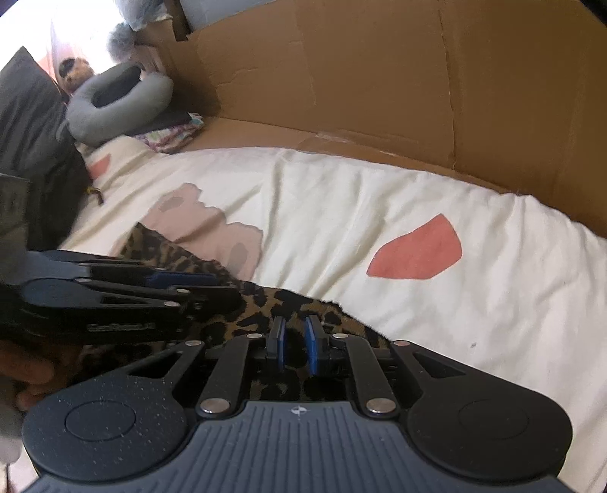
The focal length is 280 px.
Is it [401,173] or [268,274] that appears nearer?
[268,274]

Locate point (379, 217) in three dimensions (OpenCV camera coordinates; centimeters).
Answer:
(6.7, -3.6, 23.9)

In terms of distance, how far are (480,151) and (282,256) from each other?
9.17 inches

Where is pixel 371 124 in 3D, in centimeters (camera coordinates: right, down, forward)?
(8.8, -17.0, 32.4)

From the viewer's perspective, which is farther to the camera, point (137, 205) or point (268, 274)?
point (137, 205)

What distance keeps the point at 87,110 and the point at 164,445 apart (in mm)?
722

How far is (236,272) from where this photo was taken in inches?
9.01

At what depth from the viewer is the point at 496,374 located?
0.135 meters

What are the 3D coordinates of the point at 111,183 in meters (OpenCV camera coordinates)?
(-0.359, -0.140, 0.432)

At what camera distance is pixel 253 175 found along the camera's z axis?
0.311 meters

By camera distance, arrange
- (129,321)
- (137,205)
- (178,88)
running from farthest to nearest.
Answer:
(178,88) → (137,205) → (129,321)

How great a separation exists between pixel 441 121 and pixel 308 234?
7.50 inches

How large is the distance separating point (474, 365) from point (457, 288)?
5.8cm

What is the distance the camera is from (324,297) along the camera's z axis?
0.201 meters

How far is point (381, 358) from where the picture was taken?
87 mm

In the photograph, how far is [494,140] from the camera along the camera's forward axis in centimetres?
21.7

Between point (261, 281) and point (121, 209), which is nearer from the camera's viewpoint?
point (261, 281)

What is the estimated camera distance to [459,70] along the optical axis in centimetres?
18.6

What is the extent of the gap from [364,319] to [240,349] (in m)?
0.116

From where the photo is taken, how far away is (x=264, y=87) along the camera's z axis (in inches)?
16.44

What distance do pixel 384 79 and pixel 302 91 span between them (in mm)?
150

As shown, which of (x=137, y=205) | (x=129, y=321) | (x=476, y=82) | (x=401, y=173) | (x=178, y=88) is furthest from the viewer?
(x=178, y=88)

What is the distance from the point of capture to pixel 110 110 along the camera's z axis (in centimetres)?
45.0
